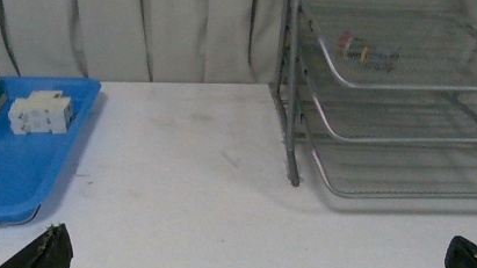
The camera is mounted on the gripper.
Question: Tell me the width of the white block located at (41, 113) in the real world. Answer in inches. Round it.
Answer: About 3 inches

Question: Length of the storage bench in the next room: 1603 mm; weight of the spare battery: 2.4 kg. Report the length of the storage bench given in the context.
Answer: The storage bench is 1603 mm long.

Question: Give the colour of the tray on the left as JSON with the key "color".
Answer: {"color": "blue"}

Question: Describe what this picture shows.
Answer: A tray with a pale object in it sits on the left of a pale tabletop, with a metal wire rack on the right, a curtain behind, and dark gripper fingertips at the lower corners.

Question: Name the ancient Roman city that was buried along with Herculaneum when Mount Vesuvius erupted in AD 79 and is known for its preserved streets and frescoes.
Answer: The city was Pompeii.

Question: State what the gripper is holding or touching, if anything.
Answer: The gripper does not appear to be holding or touching anything.

